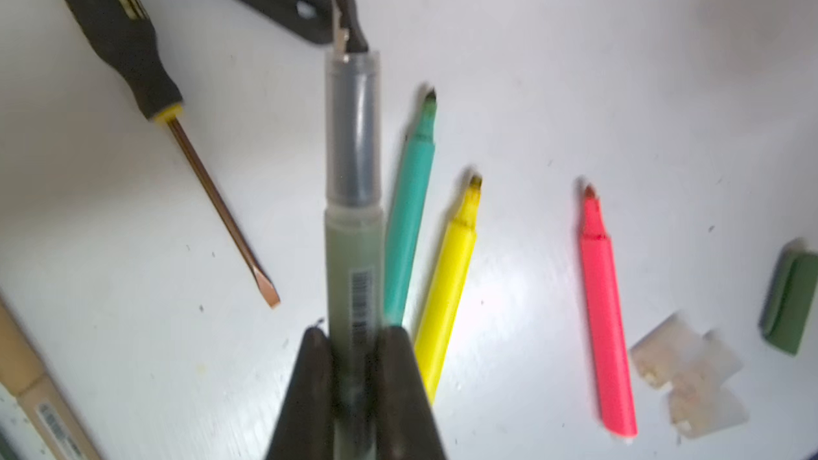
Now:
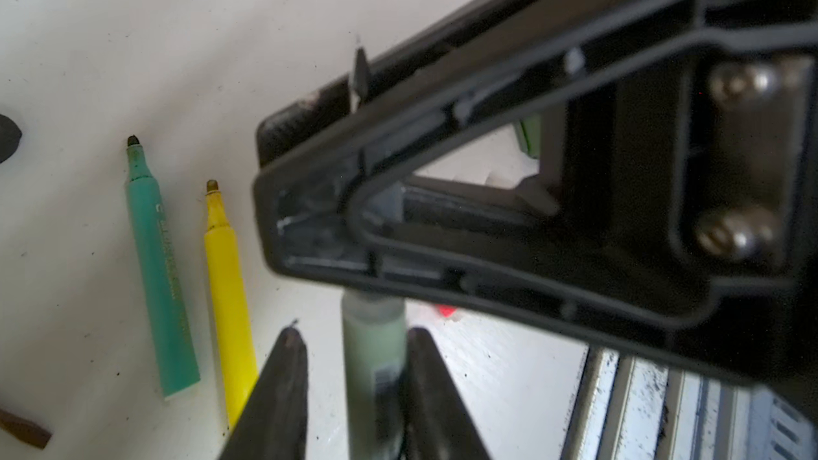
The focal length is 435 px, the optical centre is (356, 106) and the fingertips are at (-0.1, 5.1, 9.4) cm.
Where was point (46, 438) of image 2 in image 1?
[276, 301]
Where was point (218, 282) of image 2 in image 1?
[447, 278]
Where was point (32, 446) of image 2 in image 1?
[265, 300]
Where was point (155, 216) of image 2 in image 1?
[423, 184]
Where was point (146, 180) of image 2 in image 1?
[428, 143]
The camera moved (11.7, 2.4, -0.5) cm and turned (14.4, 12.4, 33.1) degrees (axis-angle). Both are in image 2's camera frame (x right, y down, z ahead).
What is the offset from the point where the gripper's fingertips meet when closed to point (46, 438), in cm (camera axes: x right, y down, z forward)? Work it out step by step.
In image 1: (276, 301)
Lens distortion: small
Corrected for the turn = (276, 301) rotated by (-14.4, -12.4, -33.1) degrees = (341, 504)
Shift in x = 341 - 46 = 295 px
Pixels from centre = 341 - 356 = -15 px
Depth = (focal length * move right - pixels from centre * move ahead) / shift = (435 * 11.7 - (-15) * (-0.5)) / 295 = (5089.5 - 7.5) / 295 = 5082 / 295 = 17.2 cm
Right of the camera ~ -12.3 cm
Down from the camera ~ 12.3 cm
From the fingertips = (right, down, depth) - fingertips = (-12.3, 12.3, 17.2) - (-0.1, 5.1, 9.4) = (-12.2, 7.2, 7.8) cm
If I closed now, would that point be between the fingertips? no
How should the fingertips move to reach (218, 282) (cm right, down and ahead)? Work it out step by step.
In image 1: (447, 278)
Lens distortion: small
Corrected for the turn = (447, 278) rotated by (-14.4, -12.4, -33.1) degrees = (478, 342)
Shift in x = 478 - 218 = 260 px
Pixels from centre = 478 - 356 = 122 px
Depth = (focal length * move right - pixels from centre * move ahead) / shift = (435 * 11.7 - 122 * (-0.5)) / 260 = (5089.5 - (-61)) / 260 = 5150.5 / 260 = 19.8 cm
Right of the camera ~ -6.3 cm
Down from the camera ~ 7.5 cm
From the fingertips = (right, down, depth) - fingertips = (-6.3, 7.5, 19.8) - (-0.1, 5.1, 9.4) = (-6.2, 2.4, 10.4) cm
If I closed now, would that point be between the fingertips? no
